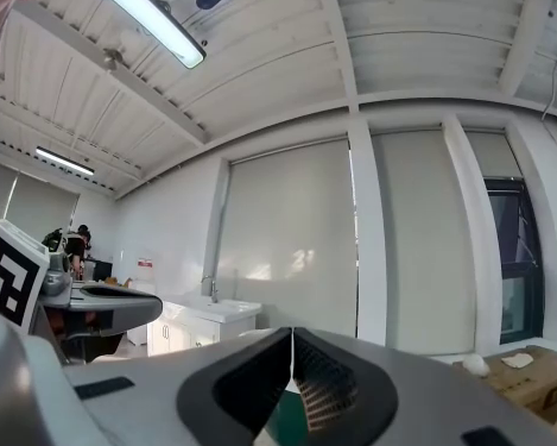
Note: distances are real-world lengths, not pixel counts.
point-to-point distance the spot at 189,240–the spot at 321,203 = 5 ft
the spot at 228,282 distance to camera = 6 ft
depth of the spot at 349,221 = 5 ft
